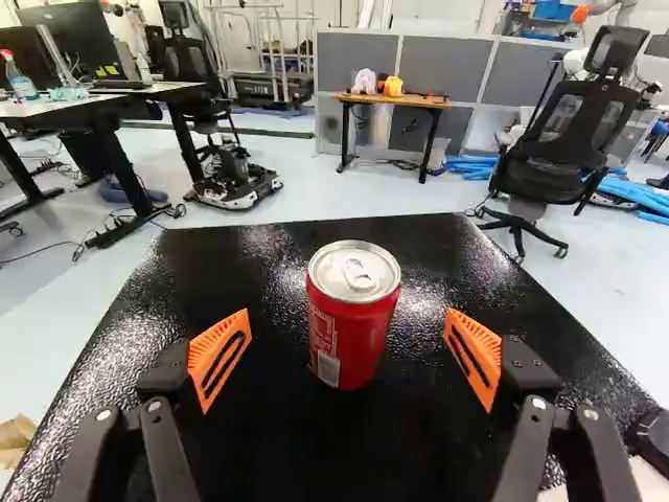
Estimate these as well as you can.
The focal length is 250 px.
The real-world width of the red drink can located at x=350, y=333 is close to 5.1 centimetres.
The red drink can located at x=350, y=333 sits 14.6 centimetres from the camera.
